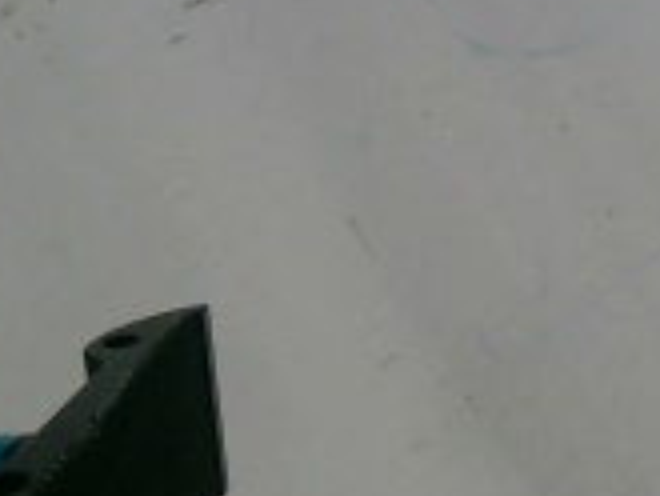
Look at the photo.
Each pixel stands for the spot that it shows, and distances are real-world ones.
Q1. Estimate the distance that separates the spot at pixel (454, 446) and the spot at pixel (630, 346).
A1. 6.3 cm

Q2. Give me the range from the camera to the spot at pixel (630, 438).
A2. 25.3 cm

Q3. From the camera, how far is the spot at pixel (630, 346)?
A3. 25.9 cm

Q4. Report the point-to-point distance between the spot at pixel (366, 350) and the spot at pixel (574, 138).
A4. 9.6 cm

